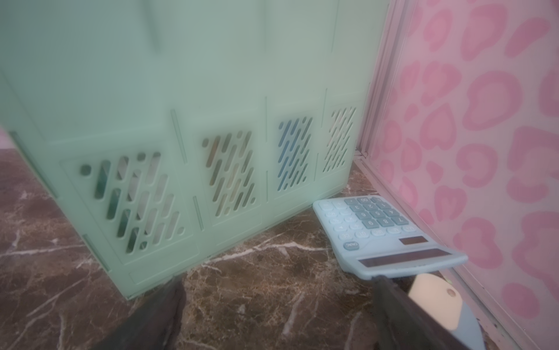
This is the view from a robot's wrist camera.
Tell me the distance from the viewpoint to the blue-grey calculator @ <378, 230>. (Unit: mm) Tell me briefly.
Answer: Roughly 244 millimetres.
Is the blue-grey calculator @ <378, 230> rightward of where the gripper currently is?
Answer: Yep
